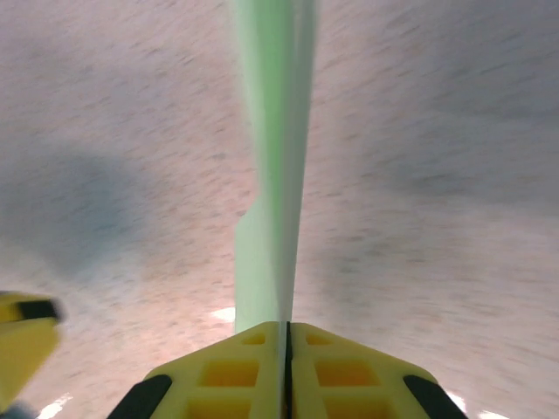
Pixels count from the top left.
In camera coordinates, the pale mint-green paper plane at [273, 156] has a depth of 8.1 inches.
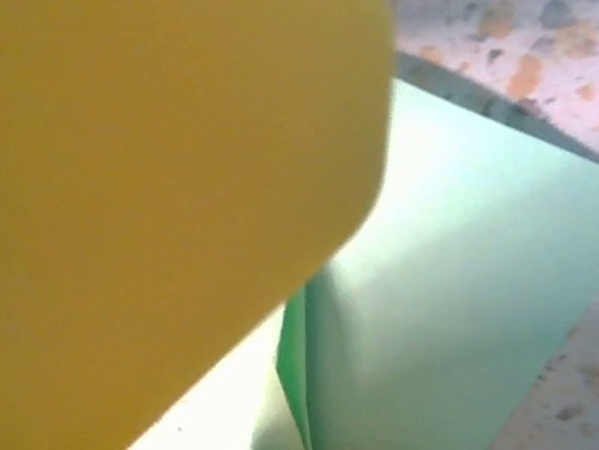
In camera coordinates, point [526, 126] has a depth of 2.7 inches.
